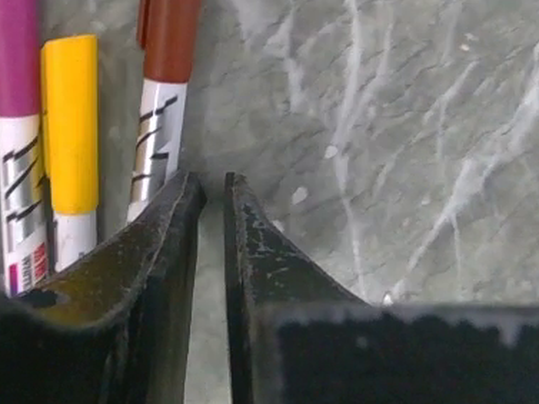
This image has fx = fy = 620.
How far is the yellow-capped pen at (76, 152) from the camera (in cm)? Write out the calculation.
True size ≈ 1.2 cm
Edges: (47, 153), (97, 152)
Apparent size = √((97 - 47)² + (153 - 152)²) = 50 px
Distance = focal length × true size / apparent size = 620 × 1.2 / 50 = 14.9 cm
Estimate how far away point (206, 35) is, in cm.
14.7
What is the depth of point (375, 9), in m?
0.145
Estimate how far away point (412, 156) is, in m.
0.152
